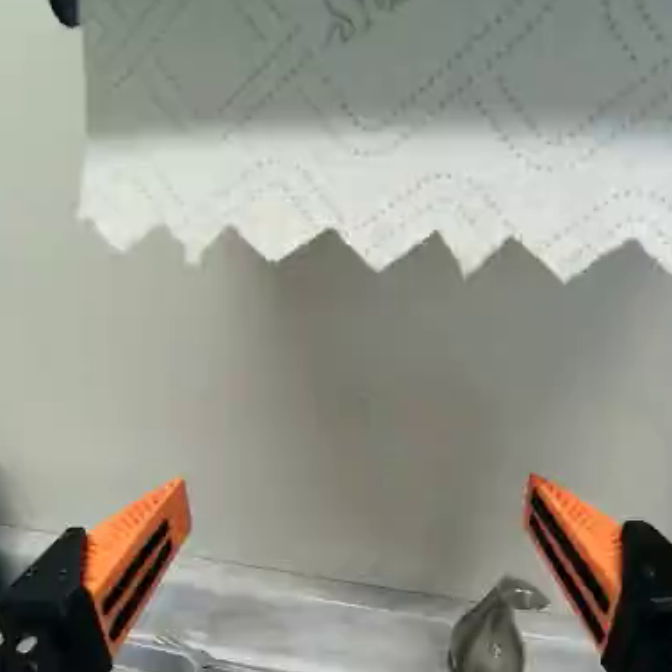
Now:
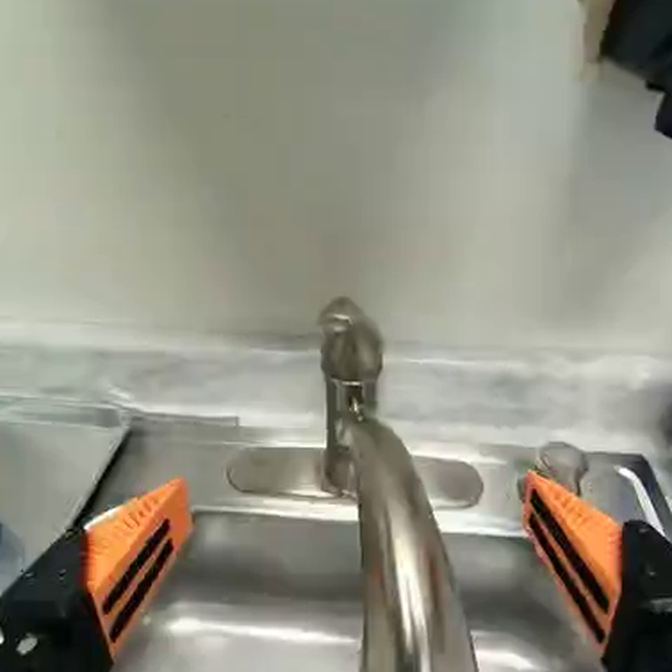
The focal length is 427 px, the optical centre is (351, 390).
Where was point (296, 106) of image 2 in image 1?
[436, 399]
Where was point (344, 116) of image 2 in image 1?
[481, 410]
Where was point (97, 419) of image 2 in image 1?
[165, 668]
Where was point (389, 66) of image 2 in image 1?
[528, 377]
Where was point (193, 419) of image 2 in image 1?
out of view
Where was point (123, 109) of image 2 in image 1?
[276, 390]
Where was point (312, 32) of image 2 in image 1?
[461, 350]
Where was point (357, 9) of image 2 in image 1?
[504, 336]
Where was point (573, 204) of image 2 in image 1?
out of view
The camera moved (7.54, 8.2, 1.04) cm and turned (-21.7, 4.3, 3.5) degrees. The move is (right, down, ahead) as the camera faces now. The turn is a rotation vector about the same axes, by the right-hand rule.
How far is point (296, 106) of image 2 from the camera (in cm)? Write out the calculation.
Match in image 1: (436, 399)
Lens distortion: small
Corrected for the turn = (436, 399) rotated by (21.7, -4.3, -3.5) degrees = (403, 227)
Parallax in y = 227 - 106 = 121 px
Pixels from centre = 227 - 390 = -163 px
Depth = (focal length · move down - pixels from centre · move ahead) / parallax = (427 · 8.2 - (-163) · 1.04) / 121 = (3501.4 - (-169.52)) / 121 = 3670.92 / 121 = 30.3 cm
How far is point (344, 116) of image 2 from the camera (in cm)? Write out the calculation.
Match in image 1: (481, 410)
Lens distortion: small
Corrected for the turn = (481, 410) rotated by (21.7, -4.3, -3.5) degrees = (449, 237)
Parallax in y = 237 - 116 = 121 px
Pixels from centre = 237 - 390 = -153 px
Depth = (focal length · move down - pixels from centre · move ahead) / parallax = (427 · 8.2 - (-153) · 1.04) / 121 = (3501.4 - (-159.12)) / 121 = 3660.52 / 121 = 30.3 cm
